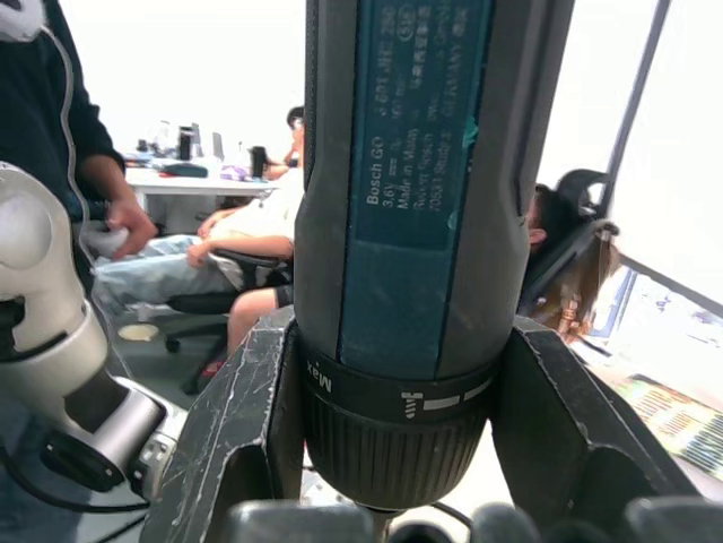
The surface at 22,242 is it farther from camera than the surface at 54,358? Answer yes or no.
no
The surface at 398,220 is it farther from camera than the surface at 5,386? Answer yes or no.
no
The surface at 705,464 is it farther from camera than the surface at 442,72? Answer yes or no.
yes
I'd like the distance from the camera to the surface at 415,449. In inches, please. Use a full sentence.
The z-distance from the camera to the surface at 415,449 is 2.9 inches.
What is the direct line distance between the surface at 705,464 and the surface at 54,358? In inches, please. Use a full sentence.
The direct distance between the surface at 705,464 and the surface at 54,358 works out to 23.4 inches.
